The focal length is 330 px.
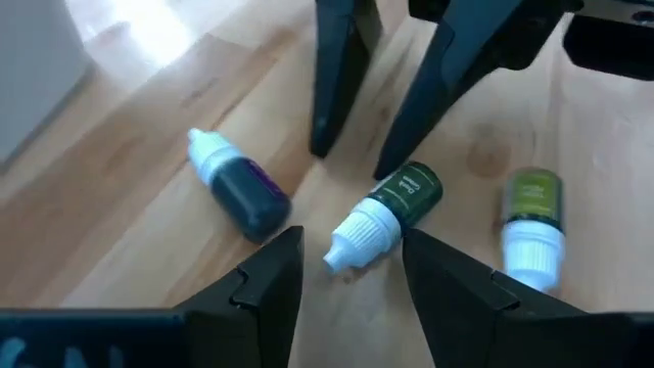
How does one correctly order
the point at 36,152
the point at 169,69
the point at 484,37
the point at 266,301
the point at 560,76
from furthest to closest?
the point at 560,76, the point at 169,69, the point at 36,152, the point at 484,37, the point at 266,301

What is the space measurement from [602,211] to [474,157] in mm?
56

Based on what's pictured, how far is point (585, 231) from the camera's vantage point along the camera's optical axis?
13.1cm

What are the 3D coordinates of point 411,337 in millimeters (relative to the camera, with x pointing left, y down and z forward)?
(-26, 47, 104)

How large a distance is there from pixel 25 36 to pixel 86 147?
0.138 ft

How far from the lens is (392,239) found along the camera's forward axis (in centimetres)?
10.9

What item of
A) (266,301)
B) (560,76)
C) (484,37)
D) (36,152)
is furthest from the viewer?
(560,76)

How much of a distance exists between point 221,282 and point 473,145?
0.420ft

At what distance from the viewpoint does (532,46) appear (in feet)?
0.404

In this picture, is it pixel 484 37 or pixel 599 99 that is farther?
pixel 599 99

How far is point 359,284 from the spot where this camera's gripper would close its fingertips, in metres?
0.014

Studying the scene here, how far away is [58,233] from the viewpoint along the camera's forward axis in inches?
4.39

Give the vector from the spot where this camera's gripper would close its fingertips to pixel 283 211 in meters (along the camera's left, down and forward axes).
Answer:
(0.026, -0.011, 0.003)

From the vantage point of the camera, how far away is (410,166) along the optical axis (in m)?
0.120

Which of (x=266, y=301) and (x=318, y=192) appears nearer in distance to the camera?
(x=266, y=301)

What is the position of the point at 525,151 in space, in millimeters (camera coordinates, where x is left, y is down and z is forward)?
(-91, -16, 152)

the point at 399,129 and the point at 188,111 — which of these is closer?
the point at 399,129

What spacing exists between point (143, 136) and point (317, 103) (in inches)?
2.93

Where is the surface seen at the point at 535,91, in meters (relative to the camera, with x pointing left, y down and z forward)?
(-0.112, -0.052, 0.178)

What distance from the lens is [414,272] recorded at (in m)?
0.096

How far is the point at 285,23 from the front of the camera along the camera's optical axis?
0.629 feet

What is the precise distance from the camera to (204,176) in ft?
0.389

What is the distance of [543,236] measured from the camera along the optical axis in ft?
0.361

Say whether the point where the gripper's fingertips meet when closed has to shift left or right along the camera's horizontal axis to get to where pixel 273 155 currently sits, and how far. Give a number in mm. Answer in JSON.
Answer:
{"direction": "left", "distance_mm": 34}

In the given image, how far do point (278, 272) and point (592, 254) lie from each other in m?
0.124

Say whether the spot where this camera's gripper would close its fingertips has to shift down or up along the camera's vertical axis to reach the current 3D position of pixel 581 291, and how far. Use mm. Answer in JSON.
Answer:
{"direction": "down", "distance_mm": 18}

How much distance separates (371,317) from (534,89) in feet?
0.509
